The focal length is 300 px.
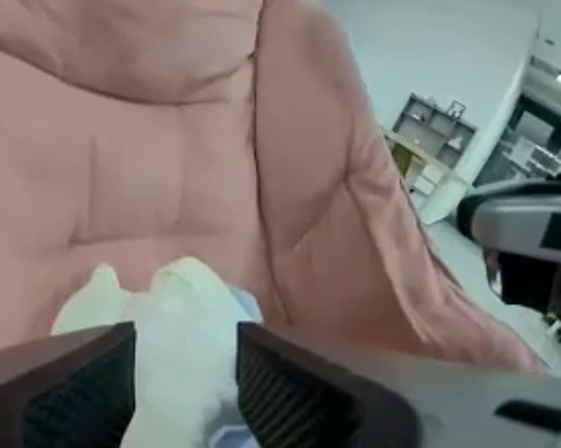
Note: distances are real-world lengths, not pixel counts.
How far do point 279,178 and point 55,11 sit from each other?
30.1 cm

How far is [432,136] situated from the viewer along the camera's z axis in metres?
3.539

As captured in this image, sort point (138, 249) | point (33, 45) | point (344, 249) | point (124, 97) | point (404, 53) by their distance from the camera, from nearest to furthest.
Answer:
1. point (33, 45)
2. point (124, 97)
3. point (138, 249)
4. point (344, 249)
5. point (404, 53)

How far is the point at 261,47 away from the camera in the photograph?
0.370 meters

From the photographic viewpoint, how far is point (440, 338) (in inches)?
12.77

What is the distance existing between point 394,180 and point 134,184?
1.052 feet

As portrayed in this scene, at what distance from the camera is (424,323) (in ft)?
1.091

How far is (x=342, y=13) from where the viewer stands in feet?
12.809

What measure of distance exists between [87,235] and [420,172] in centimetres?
363.3

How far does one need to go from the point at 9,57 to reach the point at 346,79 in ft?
1.289

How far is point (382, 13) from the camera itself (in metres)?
3.620

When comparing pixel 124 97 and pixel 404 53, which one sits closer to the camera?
pixel 124 97

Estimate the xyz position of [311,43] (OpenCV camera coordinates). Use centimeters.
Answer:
(5.6, -25.1, 39.5)

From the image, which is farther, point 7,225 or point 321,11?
point 321,11

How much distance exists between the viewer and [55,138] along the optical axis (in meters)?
0.183

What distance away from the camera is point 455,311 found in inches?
13.77

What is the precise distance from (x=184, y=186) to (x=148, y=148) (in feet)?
0.191

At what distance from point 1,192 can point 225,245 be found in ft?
0.779

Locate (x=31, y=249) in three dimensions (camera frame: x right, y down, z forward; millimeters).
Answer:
(-173, 25, 170)

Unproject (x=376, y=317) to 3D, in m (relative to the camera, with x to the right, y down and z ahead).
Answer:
(0.109, 0.104, 0.351)

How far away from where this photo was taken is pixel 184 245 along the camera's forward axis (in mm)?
315

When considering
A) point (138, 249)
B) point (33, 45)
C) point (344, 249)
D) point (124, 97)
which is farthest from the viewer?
point (344, 249)

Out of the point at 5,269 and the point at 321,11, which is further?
the point at 321,11
